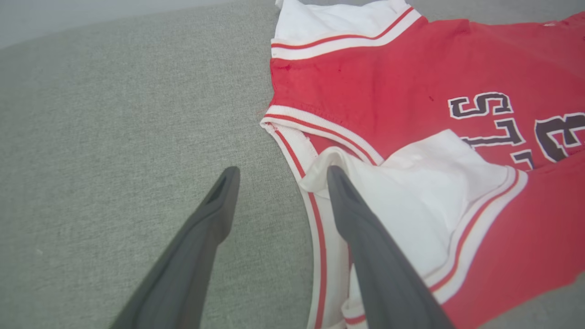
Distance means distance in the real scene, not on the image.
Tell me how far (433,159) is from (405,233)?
0.058 meters

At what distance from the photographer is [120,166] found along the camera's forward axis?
6.52 inches

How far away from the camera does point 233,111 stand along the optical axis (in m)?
0.190

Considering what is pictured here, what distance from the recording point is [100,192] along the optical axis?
15.6 centimetres

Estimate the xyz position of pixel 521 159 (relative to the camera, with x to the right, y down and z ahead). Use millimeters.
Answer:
(192, 1, 179)

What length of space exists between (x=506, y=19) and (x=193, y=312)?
440 mm

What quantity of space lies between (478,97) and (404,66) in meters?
0.074

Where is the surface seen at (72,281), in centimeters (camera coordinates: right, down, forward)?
(-14.0, 7.9, 13.2)

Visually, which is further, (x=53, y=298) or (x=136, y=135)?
(x=136, y=135)

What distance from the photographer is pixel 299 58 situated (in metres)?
0.205

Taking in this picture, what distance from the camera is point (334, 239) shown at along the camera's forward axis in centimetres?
14.8

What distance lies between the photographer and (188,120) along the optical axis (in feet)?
0.606

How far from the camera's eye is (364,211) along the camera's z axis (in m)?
0.078

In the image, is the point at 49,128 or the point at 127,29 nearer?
the point at 49,128

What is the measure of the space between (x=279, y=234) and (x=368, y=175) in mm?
69

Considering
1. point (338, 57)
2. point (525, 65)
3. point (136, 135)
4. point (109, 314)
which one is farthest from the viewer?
point (525, 65)

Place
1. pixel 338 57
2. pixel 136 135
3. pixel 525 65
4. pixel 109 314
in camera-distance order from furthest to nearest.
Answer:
pixel 525 65, pixel 338 57, pixel 136 135, pixel 109 314

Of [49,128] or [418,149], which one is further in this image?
[49,128]

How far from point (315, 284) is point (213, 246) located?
8.8cm

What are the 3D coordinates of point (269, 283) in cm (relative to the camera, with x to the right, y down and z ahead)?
(-1.5, 7.9, 13.7)

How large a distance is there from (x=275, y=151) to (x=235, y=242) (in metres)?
0.072

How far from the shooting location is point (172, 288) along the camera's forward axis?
5.7cm

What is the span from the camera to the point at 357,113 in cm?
18.8
